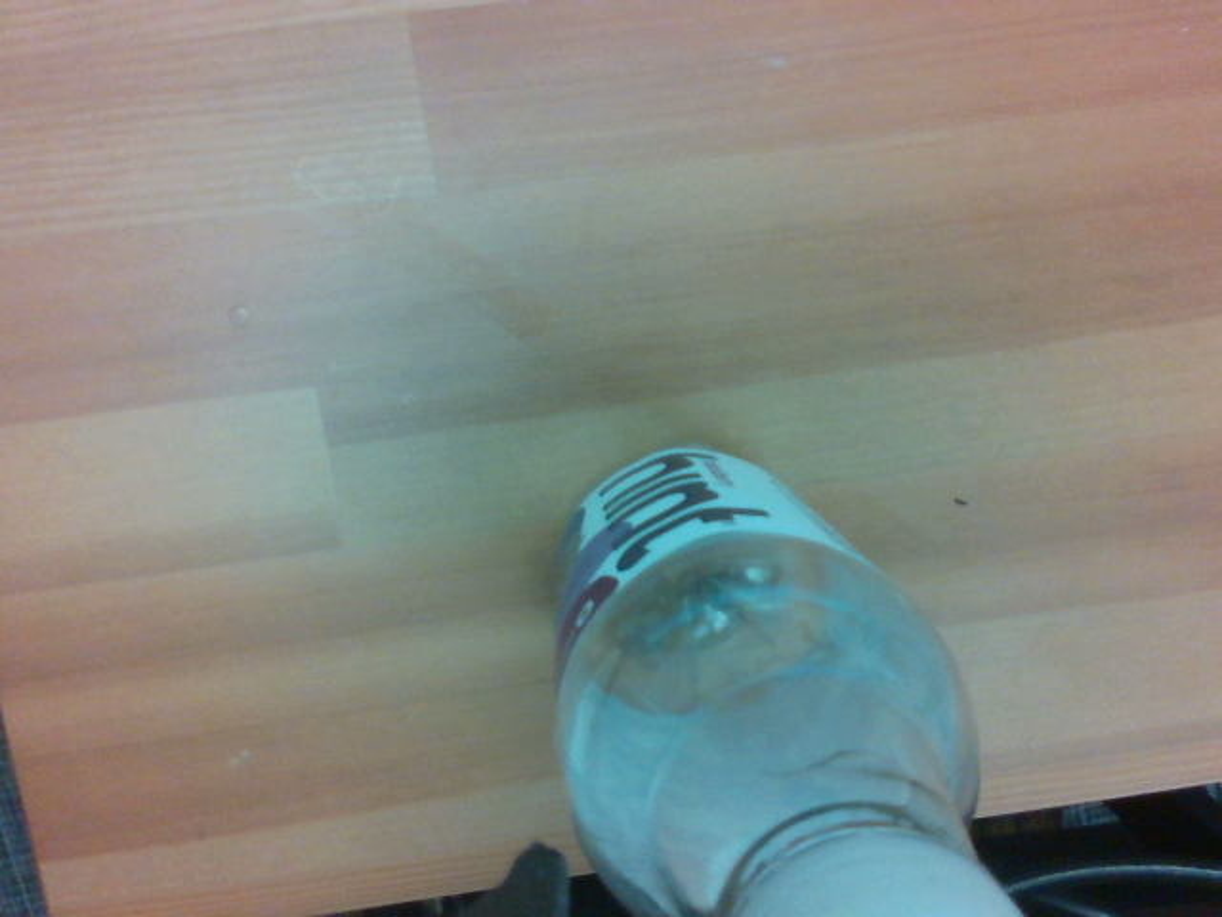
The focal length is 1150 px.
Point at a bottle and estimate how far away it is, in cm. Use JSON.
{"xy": [766, 730], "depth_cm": 14.5}
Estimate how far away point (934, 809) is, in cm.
13.0
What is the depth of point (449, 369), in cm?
29.2
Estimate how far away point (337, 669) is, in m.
0.30
